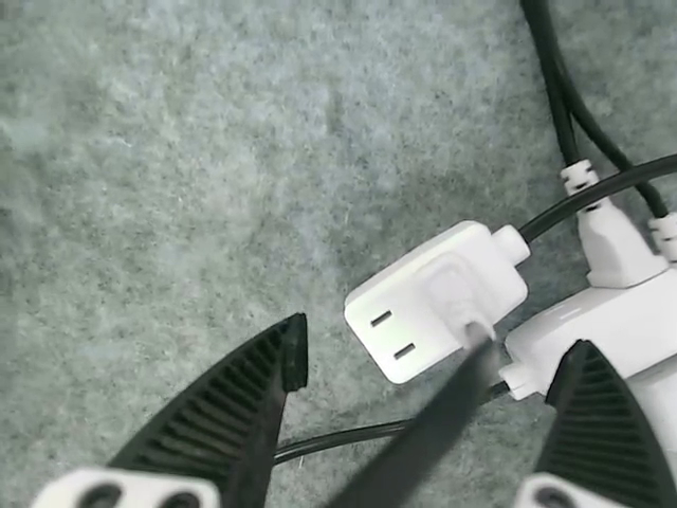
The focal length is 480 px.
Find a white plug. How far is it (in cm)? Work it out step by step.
Location: (409, 314)
Endpoints: (363, 342), (528, 251)
Size in the image = sqrt((528 - 363)^2 + (342 - 251)^2) = 188 px
True size ≈ 5.7 cm
Depth = focal length * true size / size in the image = 480 * 5.7 / 188 = 14.6 cm
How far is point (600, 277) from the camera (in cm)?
14.7
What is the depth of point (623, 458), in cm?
8.2
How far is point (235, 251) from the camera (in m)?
0.16
